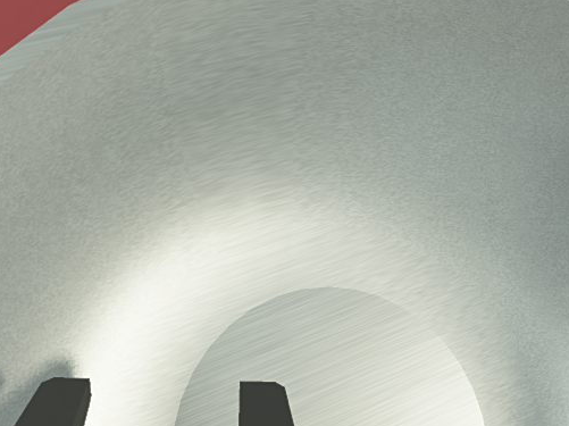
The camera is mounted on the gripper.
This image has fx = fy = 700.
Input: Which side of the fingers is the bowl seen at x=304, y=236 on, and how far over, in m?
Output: I'd say 0.024m right.
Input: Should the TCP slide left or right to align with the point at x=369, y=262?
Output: Easy: right.
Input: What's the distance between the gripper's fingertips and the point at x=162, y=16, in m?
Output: 0.058m in a straight line.
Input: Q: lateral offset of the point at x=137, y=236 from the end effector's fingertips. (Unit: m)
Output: 0.008m left, roughly.
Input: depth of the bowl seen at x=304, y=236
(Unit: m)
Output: I'd say 0.149m.
